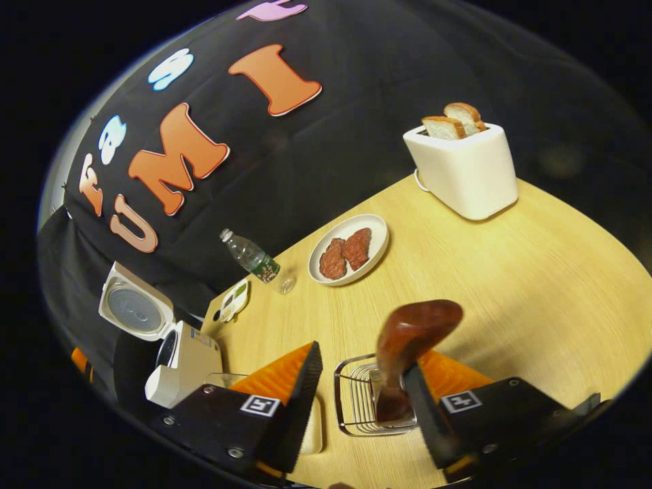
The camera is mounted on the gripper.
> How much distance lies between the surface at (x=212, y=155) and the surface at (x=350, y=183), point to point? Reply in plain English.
Around 18 inches, point to point.
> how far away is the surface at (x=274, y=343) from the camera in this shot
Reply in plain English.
Depth: 17 inches.
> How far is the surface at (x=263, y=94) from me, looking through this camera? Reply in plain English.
That's 18 inches.
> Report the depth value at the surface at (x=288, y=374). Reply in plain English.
The depth is 4 inches.
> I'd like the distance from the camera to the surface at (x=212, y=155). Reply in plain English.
22 inches.
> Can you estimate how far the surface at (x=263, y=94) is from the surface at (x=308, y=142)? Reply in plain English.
Looks like 9 inches.
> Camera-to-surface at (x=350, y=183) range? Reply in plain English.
Close to 26 inches.
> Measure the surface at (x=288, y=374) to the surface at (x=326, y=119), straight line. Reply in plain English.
Straight line: 25 inches.
